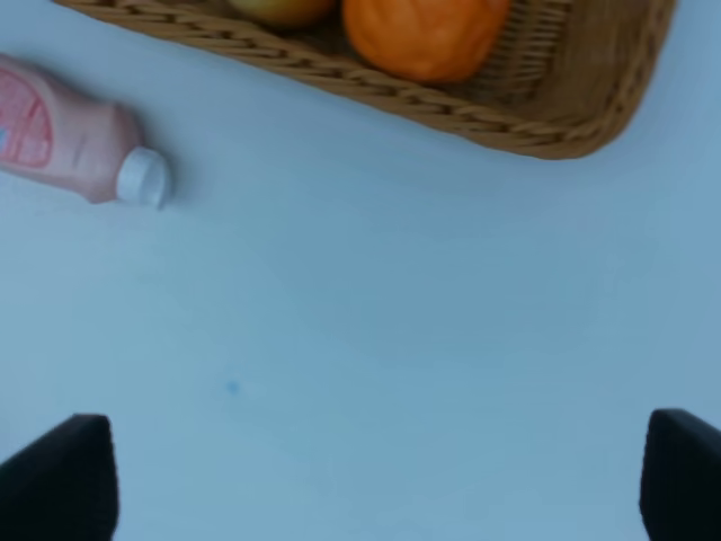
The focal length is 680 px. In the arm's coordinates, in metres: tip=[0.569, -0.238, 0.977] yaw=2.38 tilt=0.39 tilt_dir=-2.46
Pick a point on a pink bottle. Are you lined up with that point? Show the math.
Pink bottle: at (68, 148)
Going straight down, the gripper lands at: (343, 329)
Offset right in the picture ≈ -0.132 m
Offset up in the picture ≈ 0.091 m
Picture right, in the arm's axes = (cos(yaw), sin(yaw)) = (cos(2.38), sin(2.38)) = (-0.724, 0.690)
Picture up, in the arm's axes = (-sin(yaw), cos(yaw)) = (-0.690, -0.724)
Move = offset right * picture right + offset up * picture up = -0.132 * (-0.724, 0.690) + 0.091 * (-0.690, -0.724) = (0.033, -0.157) m
Target = tip + move = (0.569, -0.238) + (0.033, -0.157) = (0.602, -0.395) m
Distance to move = sqrt(0.033^2 + (-0.157)^2) = 0.160 m
Lined up (within 0.02 m)? 0.160 >= 0.02, so no
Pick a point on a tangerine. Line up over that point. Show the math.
Tangerine: at (424, 34)
Going straight down, the gripper lands at: (343, 329)
Offset right in the picture ≈ 0.031 m
Offset up in the picture ≈ 0.127 m
Picture right, in the arm's axes = (cos(yaw), sin(yaw)) = (cos(2.38), sin(2.38)) = (-0.724, 0.690)
Picture up, in the arm's axes = (-sin(yaw), cos(yaw)) = (-0.690, -0.724)
Move = offset right * picture right + offset up * picture up = 0.031 * (-0.724, 0.690) + 0.127 * (-0.690, -0.724) = (-0.110, -0.071) m
Target = tip + move = (0.569, -0.238) + (-0.110, -0.071) = (0.459, -0.309) m
Distance to move = sqrt((-0.110)^2 + (-0.071)^2) = 0.131 m
Lined up before the move (within 0.02 m)? 0.131 >= 0.02, so no
